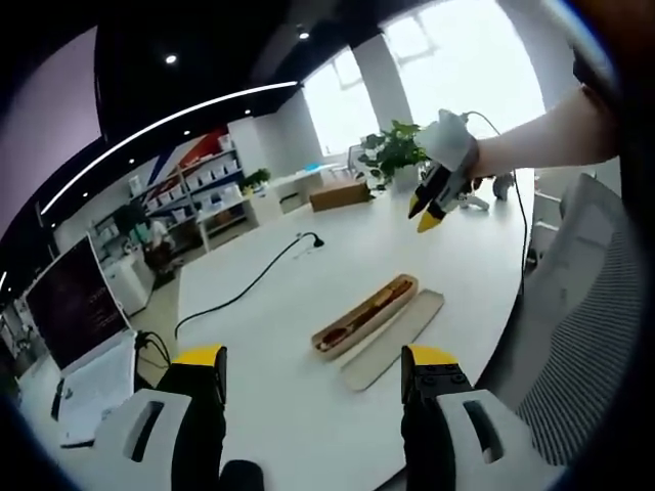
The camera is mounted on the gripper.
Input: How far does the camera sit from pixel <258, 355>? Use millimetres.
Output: Approximately 370 millimetres.
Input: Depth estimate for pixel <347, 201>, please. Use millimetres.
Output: Approximately 1051 millimetres.
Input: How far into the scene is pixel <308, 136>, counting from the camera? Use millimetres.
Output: Approximately 4390 millimetres.
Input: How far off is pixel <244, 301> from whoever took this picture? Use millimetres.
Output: Approximately 557 millimetres.
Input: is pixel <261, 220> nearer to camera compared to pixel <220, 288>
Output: Nope.
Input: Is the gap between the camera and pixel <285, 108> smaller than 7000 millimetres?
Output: Yep.
